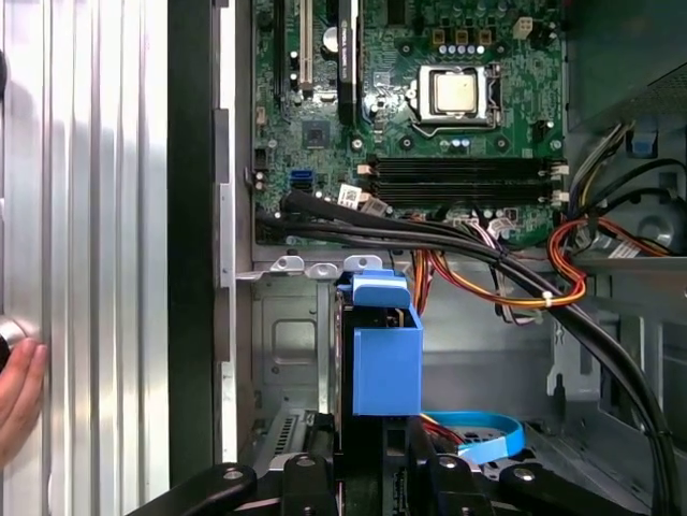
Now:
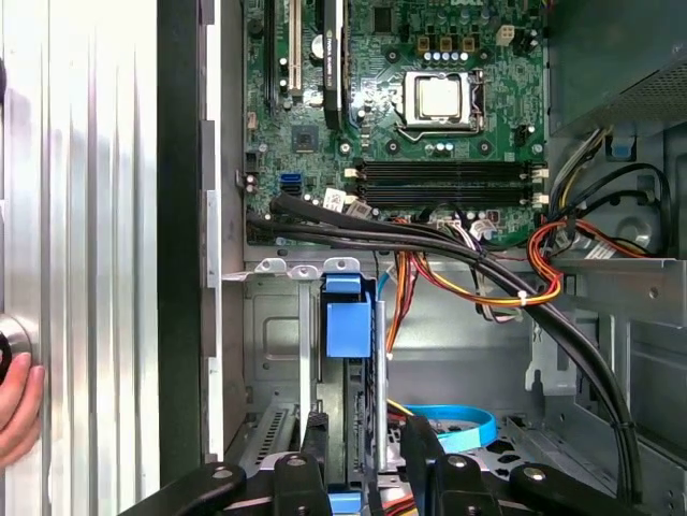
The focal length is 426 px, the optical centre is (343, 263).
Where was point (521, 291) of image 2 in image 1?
[545, 292]
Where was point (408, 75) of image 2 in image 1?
[422, 69]
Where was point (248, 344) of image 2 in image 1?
[257, 347]
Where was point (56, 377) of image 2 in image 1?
[57, 382]
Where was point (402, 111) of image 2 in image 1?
[416, 106]
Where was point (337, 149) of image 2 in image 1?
[349, 146]
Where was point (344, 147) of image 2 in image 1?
[356, 143]
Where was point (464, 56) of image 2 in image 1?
[480, 49]
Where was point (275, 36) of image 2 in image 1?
[285, 28]
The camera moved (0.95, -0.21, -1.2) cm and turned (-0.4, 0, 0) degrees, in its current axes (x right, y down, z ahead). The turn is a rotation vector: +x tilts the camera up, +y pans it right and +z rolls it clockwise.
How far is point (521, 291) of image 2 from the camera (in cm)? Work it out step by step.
Same point in image 1: (545, 292)
Lens distortion: small
With the camera's turn undone = (545, 292) rotated by (0.4, 0, 0) degrees = (545, 289)
Disparity in x = 545 − 521 = 24 px
Pixels from centre = 545 − 343 = 202 px
Depth = (focal length × move right − pixels from centre × move ahead) / disparity = (426 × 0.95 − 202 × (-1.2)) / 24 = (404.7 − (-242.4)) / 24 = 647.1 / 24 = 27.0 cm
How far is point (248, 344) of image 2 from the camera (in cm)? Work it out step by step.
Same point in image 1: (257, 347)
Lens distortion: small
With the camera's turn undone = (257, 347) rotated by (0.4, 0, 0) degrees = (257, 344)
Disparity in x = 257 − 248 = 9 px, too small to triangulate
Estimated depth ≈ 35.3 cm
